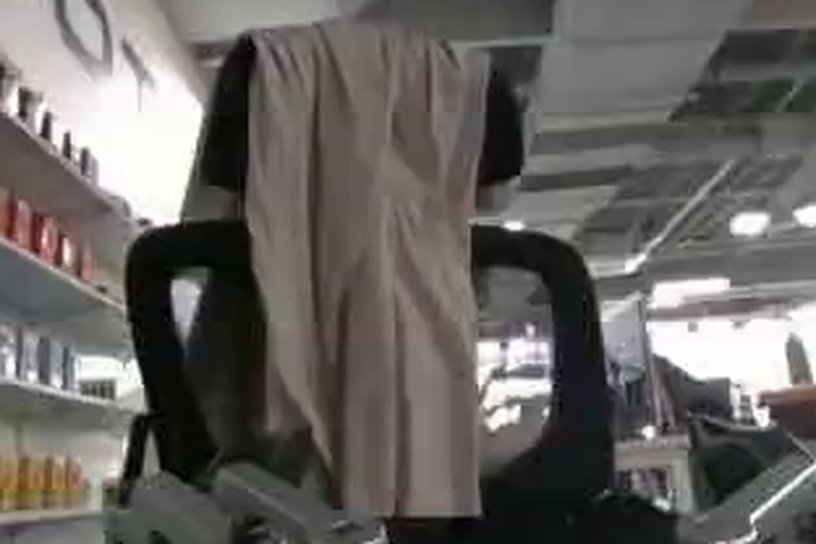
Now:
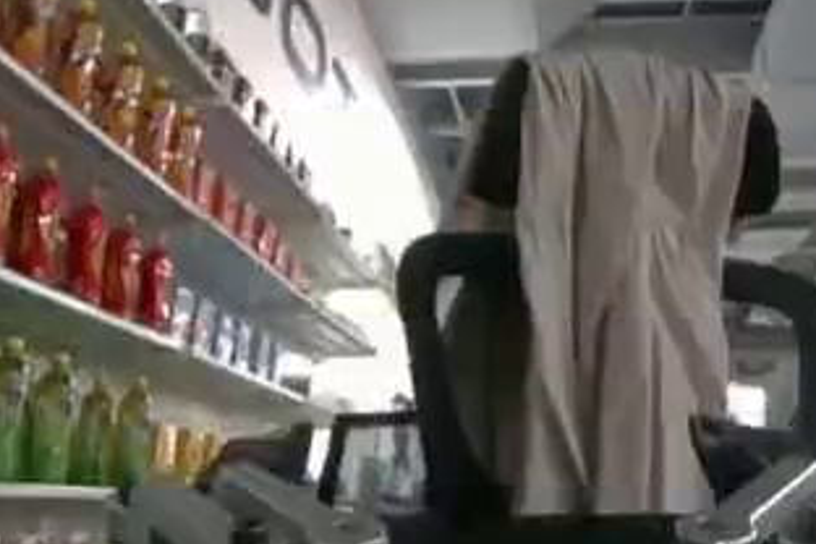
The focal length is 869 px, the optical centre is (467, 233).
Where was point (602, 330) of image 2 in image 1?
[344, 311]
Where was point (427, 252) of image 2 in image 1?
[154, 247]
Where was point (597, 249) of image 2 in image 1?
[336, 230]
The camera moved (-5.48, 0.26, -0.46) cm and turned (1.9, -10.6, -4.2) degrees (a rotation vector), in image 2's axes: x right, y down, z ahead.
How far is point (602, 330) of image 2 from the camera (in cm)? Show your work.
In image 1: (344, 311)
Lens distortion: small
Corrected for the turn = (344, 311) rotated by (-1.9, 10.6, 4.2) degrees = (499, 336)
Parallax in x = 499 - 602 = -103 px
Pixels from centre = 499 - 467 = 32 px
Depth = (focal length * move right - pixels from centre * move ahead) / parallax = (869 * (-5.48) - 32 * (-0.46)) / (-103) = (-4762.12 - (-14.72)) / (-103) = -4747.4 / (-103) = 46.1 cm
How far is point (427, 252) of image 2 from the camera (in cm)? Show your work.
In image 1: (154, 247)
Lens distortion: small
Corrected for the turn = (154, 247) rotated by (-1.9, 10.6, 4.2) degrees = (325, 258)
Parallax in x = 325 - 427 = -102 px
Pixels from centre = 325 - 467 = -142 px
Depth = (focal length * move right - pixels from centre * move ahead) / parallax = (869 * (-5.48) - (-142) * (-0.46)) / (-102) = (-4762.12 - 65.32) / (-102) = -4827.44 / (-102) = 47.3 cm
